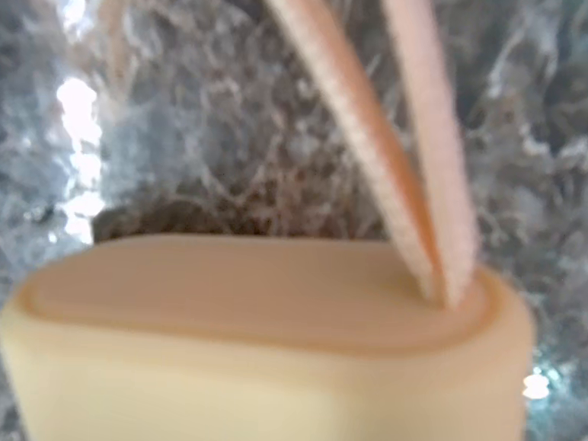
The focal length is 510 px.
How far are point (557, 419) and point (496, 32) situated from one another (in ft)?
0.17

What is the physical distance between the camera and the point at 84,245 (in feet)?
0.22

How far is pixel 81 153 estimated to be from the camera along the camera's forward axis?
6.4 cm

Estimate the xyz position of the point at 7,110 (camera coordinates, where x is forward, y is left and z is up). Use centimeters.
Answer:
(6.2, 3.4, 1.2)

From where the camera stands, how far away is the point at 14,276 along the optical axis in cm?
6.8

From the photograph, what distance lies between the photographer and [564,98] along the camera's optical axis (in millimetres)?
63

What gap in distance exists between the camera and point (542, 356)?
0.07 m

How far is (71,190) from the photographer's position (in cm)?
6.5

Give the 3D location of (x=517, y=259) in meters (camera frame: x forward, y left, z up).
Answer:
(0.069, -0.030, -0.005)

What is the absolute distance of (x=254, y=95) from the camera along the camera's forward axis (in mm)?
64

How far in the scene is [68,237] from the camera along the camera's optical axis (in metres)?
0.07

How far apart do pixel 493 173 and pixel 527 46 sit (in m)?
0.01

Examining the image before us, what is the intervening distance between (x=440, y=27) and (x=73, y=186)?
4.7 cm

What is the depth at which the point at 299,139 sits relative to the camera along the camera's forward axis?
6.6 centimetres

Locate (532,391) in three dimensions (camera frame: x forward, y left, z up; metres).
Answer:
(0.075, -0.036, -0.024)
